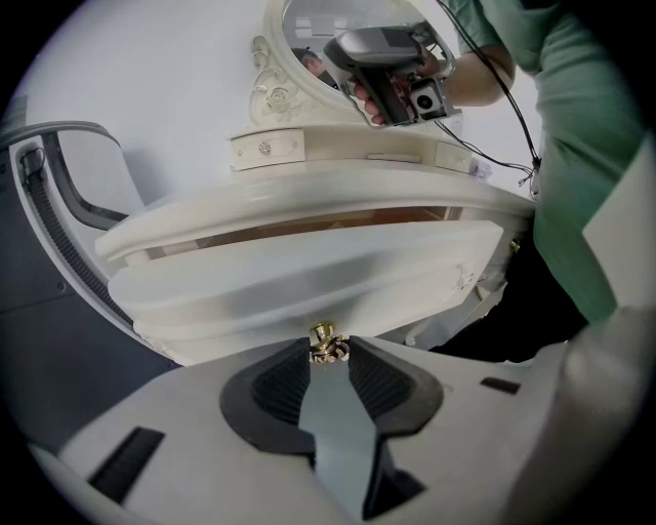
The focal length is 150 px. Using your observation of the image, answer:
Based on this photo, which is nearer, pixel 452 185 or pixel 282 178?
pixel 282 178

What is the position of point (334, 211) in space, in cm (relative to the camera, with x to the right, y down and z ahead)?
(0.6, -4.1, 12.1)

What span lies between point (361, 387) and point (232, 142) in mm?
485

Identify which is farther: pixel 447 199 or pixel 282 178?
pixel 447 199

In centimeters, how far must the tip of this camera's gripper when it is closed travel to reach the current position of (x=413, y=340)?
75.0

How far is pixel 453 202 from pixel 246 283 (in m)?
0.222

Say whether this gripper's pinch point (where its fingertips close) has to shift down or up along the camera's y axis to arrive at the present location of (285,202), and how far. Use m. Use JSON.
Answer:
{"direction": "up", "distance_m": 0.097}

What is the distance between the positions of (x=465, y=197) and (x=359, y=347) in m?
0.204

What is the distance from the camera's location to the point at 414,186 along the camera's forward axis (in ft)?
0.405

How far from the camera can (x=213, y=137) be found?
32.7 cm

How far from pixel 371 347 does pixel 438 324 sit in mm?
730

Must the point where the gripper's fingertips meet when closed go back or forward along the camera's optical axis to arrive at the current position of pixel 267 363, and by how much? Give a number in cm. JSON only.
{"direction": "back", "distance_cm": 4.1}

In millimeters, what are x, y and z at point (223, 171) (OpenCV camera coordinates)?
(-330, -294, 399)

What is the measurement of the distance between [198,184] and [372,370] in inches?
25.93

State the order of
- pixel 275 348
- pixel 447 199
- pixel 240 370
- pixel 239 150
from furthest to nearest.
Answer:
pixel 239 150 > pixel 447 199 > pixel 275 348 > pixel 240 370

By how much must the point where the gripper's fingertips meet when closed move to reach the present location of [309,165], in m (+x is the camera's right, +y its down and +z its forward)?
(-0.049, -0.279, 0.210)

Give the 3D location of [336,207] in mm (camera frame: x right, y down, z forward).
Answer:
(8, -44, 118)

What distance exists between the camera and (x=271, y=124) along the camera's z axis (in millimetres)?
262

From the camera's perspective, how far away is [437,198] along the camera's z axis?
13.5 cm

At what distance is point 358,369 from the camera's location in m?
0.095

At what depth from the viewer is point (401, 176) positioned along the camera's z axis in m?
0.119

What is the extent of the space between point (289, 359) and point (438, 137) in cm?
60.0

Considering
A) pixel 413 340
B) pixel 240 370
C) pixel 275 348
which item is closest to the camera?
pixel 240 370

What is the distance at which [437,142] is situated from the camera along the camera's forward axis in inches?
13.04

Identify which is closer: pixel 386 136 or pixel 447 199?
pixel 447 199

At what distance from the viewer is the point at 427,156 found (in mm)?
383

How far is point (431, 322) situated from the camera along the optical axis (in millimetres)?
599
